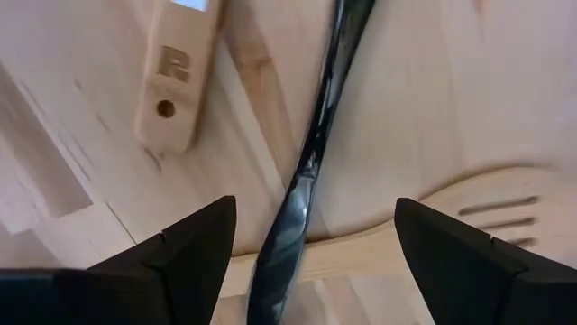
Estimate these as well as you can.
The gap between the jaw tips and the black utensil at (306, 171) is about 3 cm.
